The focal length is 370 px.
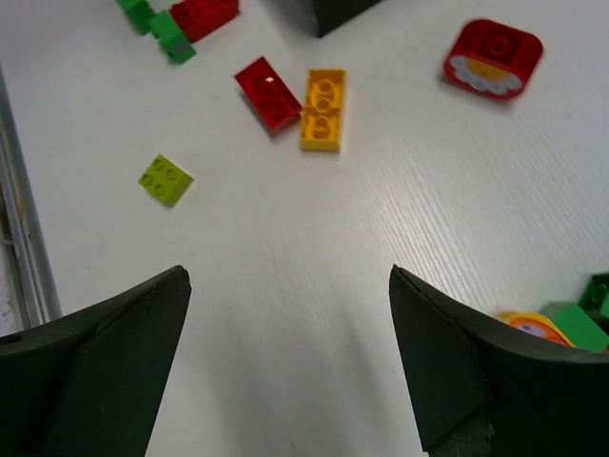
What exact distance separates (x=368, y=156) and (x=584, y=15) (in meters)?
0.21

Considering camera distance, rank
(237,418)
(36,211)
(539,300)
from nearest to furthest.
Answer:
1. (539,300)
2. (237,418)
3. (36,211)

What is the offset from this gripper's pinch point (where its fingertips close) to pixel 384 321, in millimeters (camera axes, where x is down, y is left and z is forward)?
(50, -67, 134)

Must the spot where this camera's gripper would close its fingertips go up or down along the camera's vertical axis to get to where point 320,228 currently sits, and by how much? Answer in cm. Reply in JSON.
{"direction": "up", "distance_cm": 2.1}

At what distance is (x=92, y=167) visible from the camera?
35.5 centimetres

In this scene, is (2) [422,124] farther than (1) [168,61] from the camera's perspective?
No

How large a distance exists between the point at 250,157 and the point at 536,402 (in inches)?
11.72

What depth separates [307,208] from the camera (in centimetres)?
31.0

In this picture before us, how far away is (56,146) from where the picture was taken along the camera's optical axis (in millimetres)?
366

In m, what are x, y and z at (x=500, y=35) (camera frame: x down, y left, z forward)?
(-0.144, -0.142, 0.268)

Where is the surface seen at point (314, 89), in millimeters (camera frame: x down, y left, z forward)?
(-123, -8, 315)

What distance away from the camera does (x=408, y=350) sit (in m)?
0.12

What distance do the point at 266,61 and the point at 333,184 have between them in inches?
4.71

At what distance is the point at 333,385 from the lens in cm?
28.1

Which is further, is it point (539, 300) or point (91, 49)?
point (91, 49)

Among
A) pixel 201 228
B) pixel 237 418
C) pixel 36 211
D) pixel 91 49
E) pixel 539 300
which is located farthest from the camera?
pixel 91 49

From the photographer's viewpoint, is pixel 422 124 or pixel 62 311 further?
pixel 62 311

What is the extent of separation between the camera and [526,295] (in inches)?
10.61

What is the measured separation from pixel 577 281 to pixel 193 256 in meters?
0.30

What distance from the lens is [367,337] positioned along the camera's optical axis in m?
0.28

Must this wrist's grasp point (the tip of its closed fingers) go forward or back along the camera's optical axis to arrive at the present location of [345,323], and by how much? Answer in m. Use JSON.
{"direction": "forward", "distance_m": 0.138}

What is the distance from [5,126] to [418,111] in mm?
433

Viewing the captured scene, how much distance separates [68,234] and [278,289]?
0.684ft

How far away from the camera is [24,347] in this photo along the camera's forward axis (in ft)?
0.23

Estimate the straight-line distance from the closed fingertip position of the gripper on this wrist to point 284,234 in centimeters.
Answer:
16.1

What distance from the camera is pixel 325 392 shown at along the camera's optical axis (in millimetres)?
281

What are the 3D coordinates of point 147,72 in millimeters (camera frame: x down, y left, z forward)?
(-159, 154, 364)
